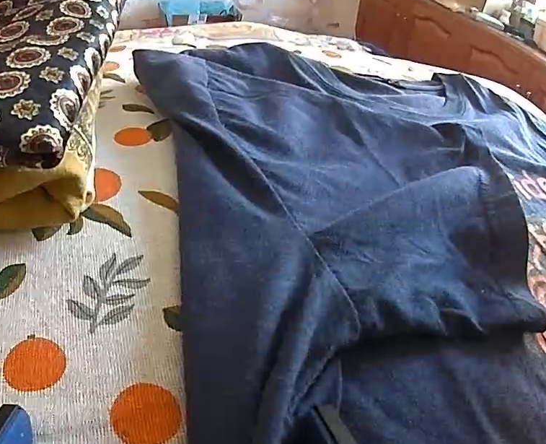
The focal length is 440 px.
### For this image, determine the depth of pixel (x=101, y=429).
roughly 10.6 cm

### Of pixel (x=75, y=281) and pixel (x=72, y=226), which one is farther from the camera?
pixel (x=72, y=226)

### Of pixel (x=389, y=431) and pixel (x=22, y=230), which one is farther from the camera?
pixel (x=22, y=230)

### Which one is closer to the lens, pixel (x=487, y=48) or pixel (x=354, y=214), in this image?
pixel (x=354, y=214)

